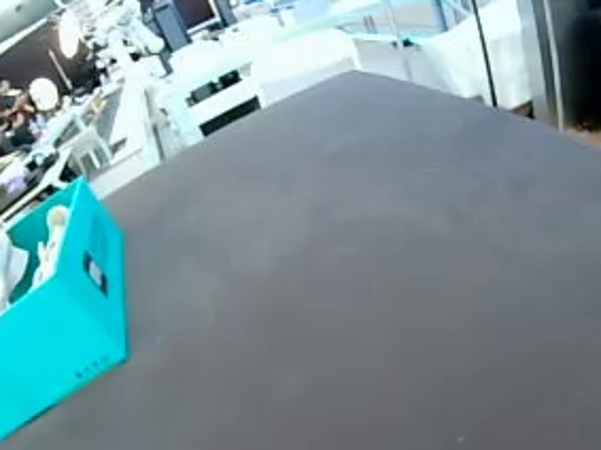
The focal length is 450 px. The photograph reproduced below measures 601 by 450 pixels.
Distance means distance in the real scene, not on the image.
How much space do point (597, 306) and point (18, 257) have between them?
0.747 metres

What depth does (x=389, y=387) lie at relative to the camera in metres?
0.331

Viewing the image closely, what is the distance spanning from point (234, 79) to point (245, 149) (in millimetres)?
3189

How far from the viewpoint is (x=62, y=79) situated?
19.527ft

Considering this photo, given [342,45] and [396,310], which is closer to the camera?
[396,310]

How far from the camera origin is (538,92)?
73.89 inches

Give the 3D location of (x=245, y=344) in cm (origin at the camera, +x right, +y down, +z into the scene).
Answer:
(-5.6, 11.8, 43.2)

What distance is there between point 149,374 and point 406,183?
38.8 centimetres

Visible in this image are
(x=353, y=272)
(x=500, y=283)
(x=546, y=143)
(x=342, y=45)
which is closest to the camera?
(x=500, y=283)

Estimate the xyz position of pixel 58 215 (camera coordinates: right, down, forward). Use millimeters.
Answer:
(-400, -32, 671)

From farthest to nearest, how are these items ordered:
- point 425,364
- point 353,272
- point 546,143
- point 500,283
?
point 546,143, point 353,272, point 500,283, point 425,364

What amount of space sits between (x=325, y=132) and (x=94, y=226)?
0.427m

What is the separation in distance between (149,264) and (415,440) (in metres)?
0.490

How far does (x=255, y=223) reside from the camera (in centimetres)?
62.1

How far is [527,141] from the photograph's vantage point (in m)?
0.560

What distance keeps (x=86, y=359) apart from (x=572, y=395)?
19.35 inches

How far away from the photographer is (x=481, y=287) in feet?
1.253

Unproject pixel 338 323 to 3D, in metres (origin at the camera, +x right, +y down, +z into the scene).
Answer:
(0.035, 0.091, 0.410)

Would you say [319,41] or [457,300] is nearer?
[457,300]

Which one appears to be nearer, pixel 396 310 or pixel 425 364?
pixel 425 364

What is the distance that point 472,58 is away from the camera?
1982 millimetres

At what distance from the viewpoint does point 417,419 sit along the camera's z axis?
0.981 feet

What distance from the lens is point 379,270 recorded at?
450 mm
